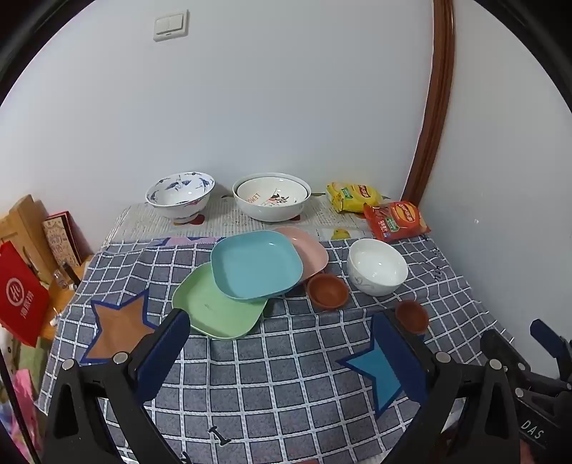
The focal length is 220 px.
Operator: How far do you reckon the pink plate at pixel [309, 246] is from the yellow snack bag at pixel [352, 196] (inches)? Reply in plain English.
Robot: About 9.3 inches.
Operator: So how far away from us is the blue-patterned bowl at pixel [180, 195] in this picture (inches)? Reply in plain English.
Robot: Maybe 22.0 inches.
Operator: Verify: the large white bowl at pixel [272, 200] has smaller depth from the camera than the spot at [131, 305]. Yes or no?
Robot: No
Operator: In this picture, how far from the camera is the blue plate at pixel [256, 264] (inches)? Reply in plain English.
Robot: The blue plate at pixel [256, 264] sits about 14.9 inches away.
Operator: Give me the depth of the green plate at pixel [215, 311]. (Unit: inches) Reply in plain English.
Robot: That's 13.3 inches.
